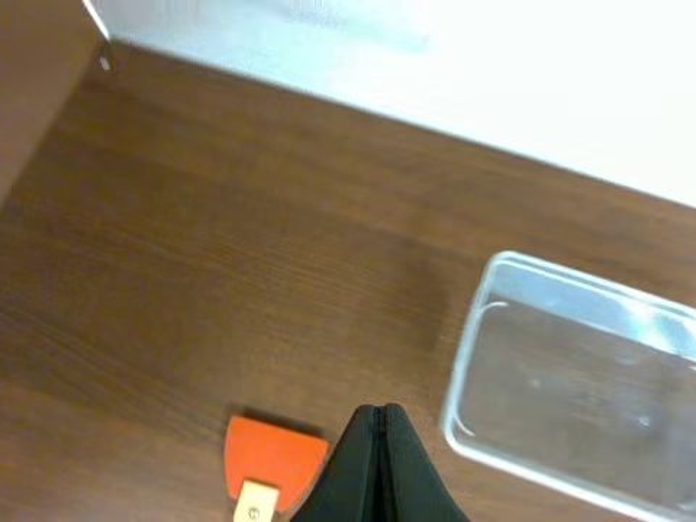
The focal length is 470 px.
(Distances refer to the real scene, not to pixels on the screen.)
how far away is the spot at column 598, row 490 from the spot at column 418, row 35
No need to be exact. -> 494mm
Estimate the true distance between the spot at column 522, row 216 and the spot at column 418, row 466. No need to be exact. -> 538mm
Of the spot at column 418, row 35 and the spot at column 150, row 29, which sits deeper in the scene? -> The spot at column 150, row 29
Measure how far the spot at column 150, row 29 and the spot at column 577, row 202 are from each other. No need to be exact. -> 566mm
